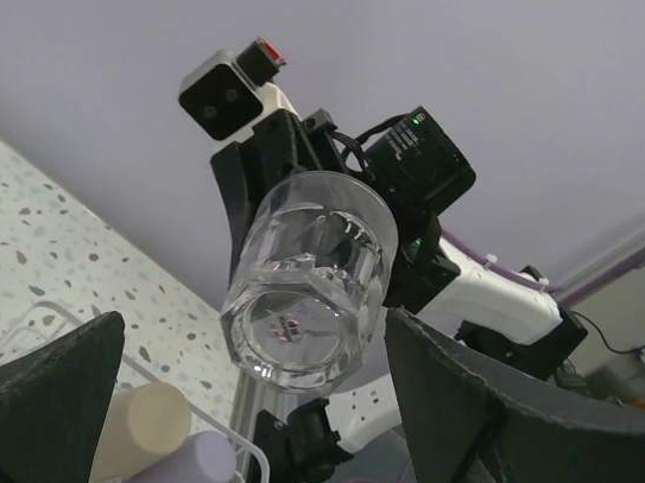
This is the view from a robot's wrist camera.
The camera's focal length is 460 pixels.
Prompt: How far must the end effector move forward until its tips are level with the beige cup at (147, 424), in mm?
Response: 60

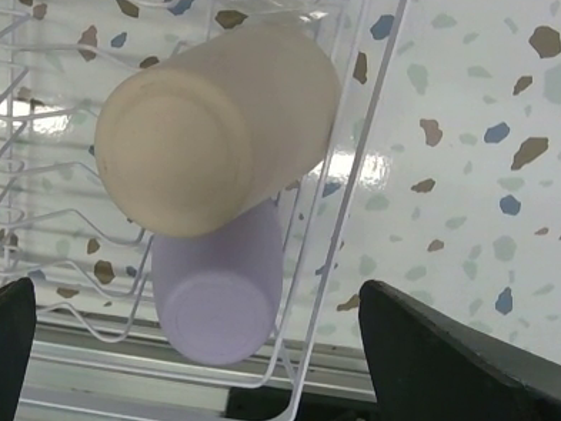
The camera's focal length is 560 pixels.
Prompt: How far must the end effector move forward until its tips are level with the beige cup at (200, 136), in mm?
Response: 60

